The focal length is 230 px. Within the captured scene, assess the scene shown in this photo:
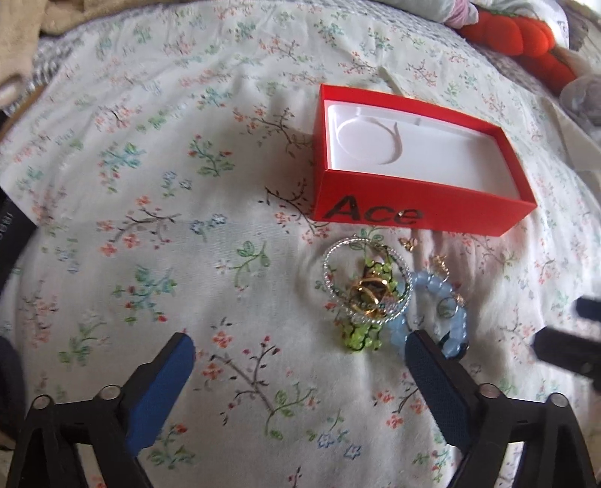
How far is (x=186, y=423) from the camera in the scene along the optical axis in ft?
0.401

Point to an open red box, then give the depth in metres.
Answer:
(421, 204), 0.175 metres

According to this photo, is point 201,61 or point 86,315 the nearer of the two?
point 86,315

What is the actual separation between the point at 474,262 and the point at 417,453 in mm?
153

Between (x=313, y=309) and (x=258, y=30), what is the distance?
403mm

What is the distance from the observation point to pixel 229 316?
0.518ft

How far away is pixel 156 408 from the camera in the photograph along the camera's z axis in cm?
7.1

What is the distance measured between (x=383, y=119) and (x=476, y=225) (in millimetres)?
118

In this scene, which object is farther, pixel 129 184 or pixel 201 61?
pixel 201 61

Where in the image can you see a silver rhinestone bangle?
(329, 277)

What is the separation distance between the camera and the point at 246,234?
180mm

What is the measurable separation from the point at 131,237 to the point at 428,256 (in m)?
0.218

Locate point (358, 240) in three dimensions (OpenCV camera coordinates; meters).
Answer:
(0.041, -0.008, 0.195)

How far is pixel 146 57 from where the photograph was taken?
299 millimetres

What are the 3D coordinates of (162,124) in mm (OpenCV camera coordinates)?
(-128, -117, 211)

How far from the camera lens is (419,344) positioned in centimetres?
9.7

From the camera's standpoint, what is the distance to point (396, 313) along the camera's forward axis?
16.5cm

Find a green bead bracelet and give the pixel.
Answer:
[357, 336]

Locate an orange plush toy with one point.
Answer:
[525, 41]

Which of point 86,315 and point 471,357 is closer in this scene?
point 86,315

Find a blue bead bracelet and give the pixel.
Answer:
(447,289)

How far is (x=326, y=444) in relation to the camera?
0.127 m
